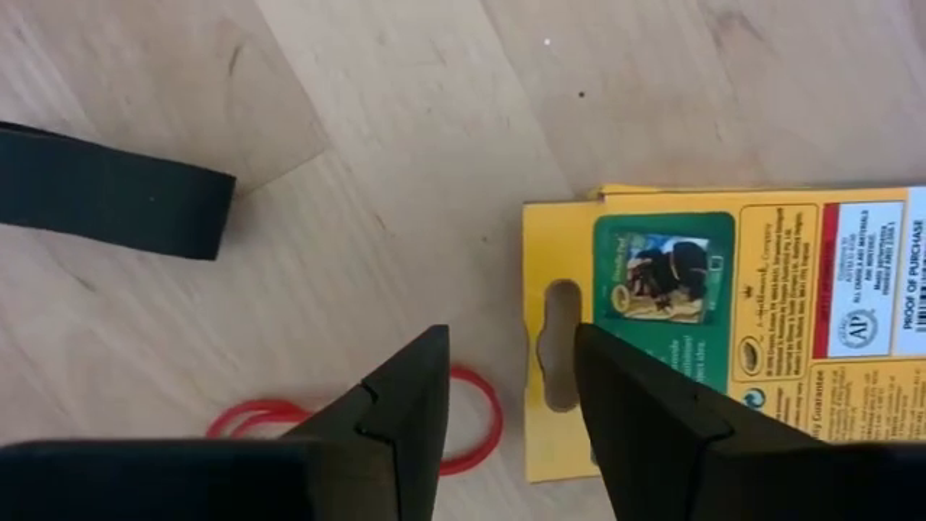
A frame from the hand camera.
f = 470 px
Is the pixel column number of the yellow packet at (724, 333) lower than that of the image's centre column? no
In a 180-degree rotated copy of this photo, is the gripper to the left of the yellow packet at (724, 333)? no
